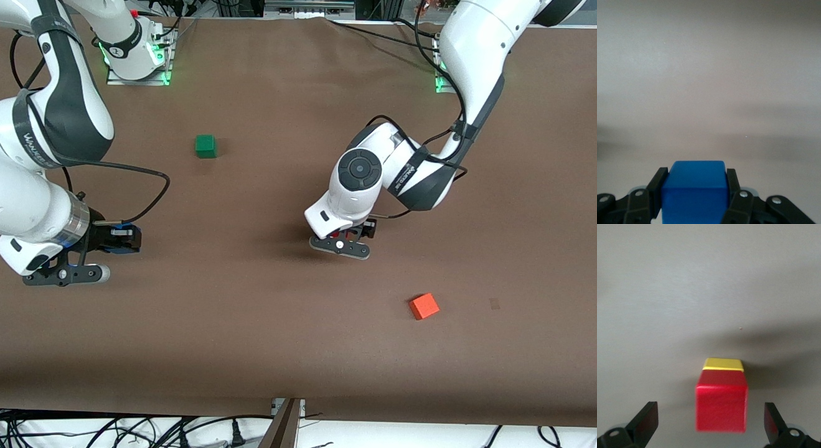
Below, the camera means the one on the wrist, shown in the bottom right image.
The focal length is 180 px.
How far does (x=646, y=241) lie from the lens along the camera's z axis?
250mm

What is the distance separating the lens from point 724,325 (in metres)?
0.26

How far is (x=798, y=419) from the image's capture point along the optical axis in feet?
0.87

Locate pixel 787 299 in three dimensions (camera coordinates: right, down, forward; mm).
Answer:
(109, -51, 244)

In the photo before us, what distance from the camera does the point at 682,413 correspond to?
0.917ft

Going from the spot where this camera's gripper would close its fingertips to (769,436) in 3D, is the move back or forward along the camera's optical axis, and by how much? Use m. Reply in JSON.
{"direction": "back", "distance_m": 0.035}

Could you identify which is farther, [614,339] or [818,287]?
[614,339]

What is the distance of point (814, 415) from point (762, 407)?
0.265 feet

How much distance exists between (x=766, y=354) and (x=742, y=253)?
5.65 inches

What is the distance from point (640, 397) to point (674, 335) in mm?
110

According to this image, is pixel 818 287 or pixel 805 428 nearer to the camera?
pixel 818 287

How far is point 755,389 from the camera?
0.26 metres

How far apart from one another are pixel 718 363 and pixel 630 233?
0.21 metres

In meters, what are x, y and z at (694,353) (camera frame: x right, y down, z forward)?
(-0.021, 0.025, 0.265)

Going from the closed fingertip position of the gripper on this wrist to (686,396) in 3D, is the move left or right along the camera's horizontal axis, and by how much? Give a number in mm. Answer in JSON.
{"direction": "left", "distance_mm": 36}

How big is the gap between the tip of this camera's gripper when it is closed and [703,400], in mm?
16

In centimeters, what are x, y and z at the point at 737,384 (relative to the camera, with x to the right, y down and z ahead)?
(2.8, 4.9, 17.8)

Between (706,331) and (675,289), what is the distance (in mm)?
72

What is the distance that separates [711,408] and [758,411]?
0.12 metres

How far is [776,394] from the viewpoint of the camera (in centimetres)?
26.3

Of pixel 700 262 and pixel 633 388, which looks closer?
pixel 700 262

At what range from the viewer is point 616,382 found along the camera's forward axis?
281 mm

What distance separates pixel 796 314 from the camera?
0.25m

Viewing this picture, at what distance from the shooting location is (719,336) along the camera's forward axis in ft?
0.85

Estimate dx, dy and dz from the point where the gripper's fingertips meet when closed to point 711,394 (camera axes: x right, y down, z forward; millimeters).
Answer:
(0, -7, 12)
